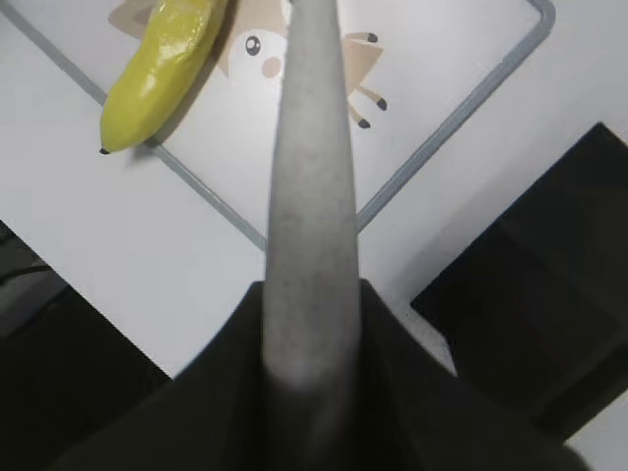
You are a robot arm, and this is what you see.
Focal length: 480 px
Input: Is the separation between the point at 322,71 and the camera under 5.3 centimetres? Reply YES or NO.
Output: NO
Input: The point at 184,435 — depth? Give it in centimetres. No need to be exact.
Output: around 6 centimetres
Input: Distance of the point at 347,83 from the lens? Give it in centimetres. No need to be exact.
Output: around 29 centimetres
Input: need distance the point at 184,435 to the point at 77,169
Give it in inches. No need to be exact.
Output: around 12 inches
